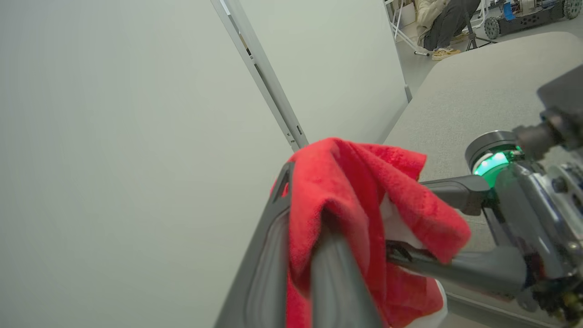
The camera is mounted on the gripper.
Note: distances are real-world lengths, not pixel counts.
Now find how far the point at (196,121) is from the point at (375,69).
949 millimeters.
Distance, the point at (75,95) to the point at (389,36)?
1363 millimeters.
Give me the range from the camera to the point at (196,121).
582 millimeters.
